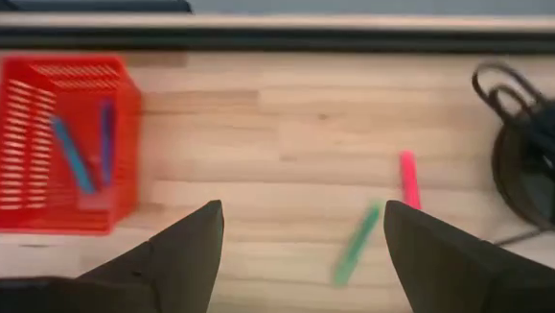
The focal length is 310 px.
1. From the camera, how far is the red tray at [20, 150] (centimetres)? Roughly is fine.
28 cm
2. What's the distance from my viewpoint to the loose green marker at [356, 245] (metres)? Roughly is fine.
0.29 m
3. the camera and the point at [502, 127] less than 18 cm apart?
no
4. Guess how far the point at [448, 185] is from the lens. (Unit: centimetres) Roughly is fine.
29 cm
